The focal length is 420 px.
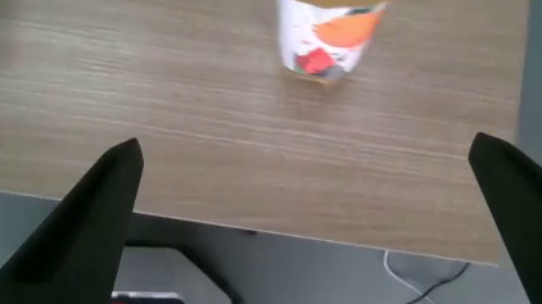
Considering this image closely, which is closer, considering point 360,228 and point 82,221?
point 82,221

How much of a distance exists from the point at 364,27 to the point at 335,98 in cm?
10.5

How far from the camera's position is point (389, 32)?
1.067 feet

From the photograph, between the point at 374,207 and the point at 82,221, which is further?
the point at 374,207

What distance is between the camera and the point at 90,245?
87 mm

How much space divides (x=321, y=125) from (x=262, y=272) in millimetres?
755

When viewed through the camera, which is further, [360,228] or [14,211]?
[14,211]

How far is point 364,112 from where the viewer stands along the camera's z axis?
317mm

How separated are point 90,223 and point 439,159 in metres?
0.278

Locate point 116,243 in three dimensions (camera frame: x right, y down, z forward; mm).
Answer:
(-38, 23, 102)

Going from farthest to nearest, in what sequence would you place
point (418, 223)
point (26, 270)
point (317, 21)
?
point (418, 223), point (317, 21), point (26, 270)

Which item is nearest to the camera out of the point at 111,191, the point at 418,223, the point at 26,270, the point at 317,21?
the point at 26,270

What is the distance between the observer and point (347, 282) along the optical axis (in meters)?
0.994

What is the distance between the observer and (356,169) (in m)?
0.312

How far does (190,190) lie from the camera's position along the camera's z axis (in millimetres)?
313

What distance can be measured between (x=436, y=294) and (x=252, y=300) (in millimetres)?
443

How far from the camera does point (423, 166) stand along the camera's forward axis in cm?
31.1

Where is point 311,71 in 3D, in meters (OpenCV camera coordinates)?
(0.028, -0.056, 0.294)

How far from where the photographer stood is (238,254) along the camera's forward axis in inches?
39.76

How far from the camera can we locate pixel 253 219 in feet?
1.016

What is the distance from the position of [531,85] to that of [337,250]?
2.122ft

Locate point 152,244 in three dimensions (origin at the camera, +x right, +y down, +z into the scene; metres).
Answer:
(-0.292, 0.227, 1.013)

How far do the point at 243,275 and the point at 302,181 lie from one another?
0.749m
